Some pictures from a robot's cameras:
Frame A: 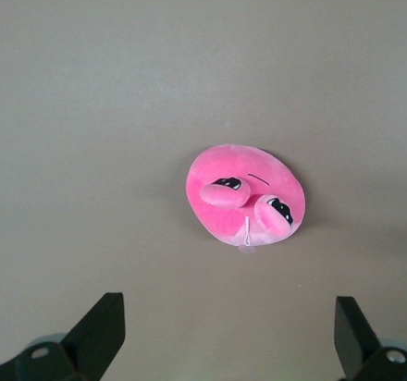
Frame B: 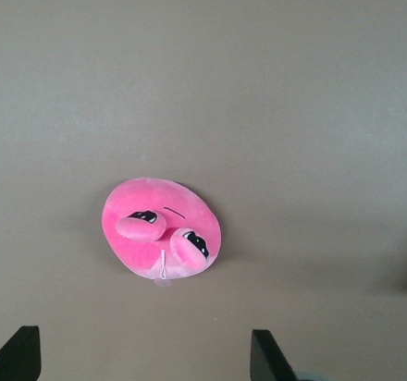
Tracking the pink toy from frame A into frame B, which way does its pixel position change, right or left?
left
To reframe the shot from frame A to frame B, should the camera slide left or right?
right
